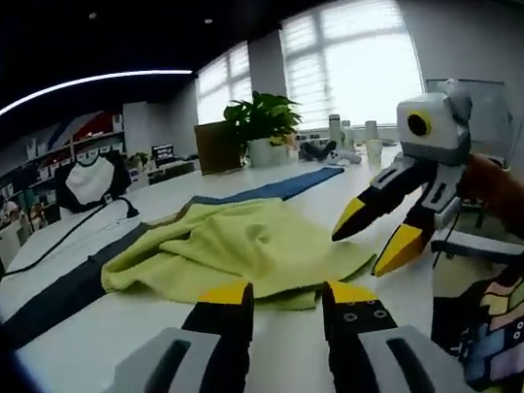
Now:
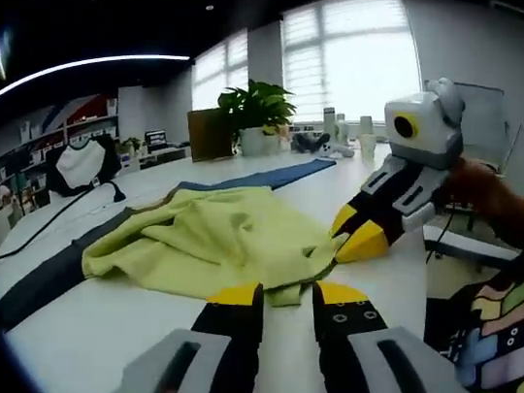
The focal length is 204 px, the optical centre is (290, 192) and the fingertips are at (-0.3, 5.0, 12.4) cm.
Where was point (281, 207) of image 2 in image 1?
[295, 217]
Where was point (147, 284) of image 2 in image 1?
[173, 297]
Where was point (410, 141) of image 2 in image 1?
[424, 138]
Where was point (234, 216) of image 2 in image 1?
[249, 228]
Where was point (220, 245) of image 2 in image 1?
[239, 257]
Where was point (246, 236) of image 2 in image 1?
[263, 247]
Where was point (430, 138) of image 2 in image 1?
[442, 135]
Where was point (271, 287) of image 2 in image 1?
[280, 290]
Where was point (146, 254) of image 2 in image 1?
[166, 268]
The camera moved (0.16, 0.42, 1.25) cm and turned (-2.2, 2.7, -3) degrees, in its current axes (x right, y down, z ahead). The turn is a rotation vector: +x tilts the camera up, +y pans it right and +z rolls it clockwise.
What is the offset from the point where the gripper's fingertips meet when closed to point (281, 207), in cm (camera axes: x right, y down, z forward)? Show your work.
In image 1: (295, 217)
Lens distortion: small
With the camera's turn undone = (295, 217) rotated by (2.2, -2.7, 3) degrees = (284, 209)
Parallax in x = 284 − 281 = 3 px, too small to triangulate
Depth ≈ 29.3 cm
Right of the camera = (x − centre x) × depth / focal length = (281 − 290) × 29.3 / 204 = -1.3 cm
Down from the camera = (y − centre y) × depth / focal length = (207 − 192) × 29.3 / 204 = 2.2 cm
Offset = (right, down, depth) − fingertips = (-1.3, 2.2, 29.3) − (-0.3, 5.0, 12.4) = (-1.0, -2.8, 16.9) cm
Would the fingertips close on that exact spot? no
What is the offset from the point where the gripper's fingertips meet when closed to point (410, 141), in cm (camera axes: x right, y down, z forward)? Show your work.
In image 1: (424, 138)
Lens distortion: too large to triangulate
Depth ≈ 16.4 cm
Right of the camera ≈ 11.3 cm
Down from the camera ≈ -4.8 cm
Offset = (right, down, depth) − fingertips = (11.3, -4.8, 16.4) − (-0.3, 5.0, 12.4) = (11.6, -9.8, 4.0) cm
Would the fingertips close on that exact spot? no
